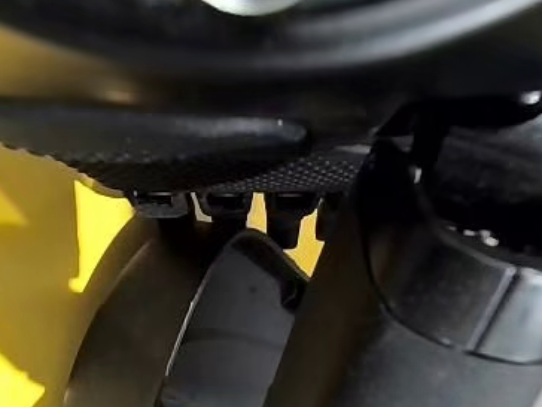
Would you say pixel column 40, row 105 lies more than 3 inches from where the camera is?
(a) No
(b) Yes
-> a
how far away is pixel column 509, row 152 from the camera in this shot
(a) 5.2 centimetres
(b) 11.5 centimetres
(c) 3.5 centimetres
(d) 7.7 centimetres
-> a
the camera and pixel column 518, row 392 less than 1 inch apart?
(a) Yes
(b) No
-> b
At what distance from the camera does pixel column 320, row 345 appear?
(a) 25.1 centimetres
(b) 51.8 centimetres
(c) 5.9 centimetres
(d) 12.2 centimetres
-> c
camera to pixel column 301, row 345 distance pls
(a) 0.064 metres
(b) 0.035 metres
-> a
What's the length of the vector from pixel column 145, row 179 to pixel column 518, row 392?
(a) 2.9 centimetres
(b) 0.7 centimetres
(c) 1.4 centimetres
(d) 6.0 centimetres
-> d
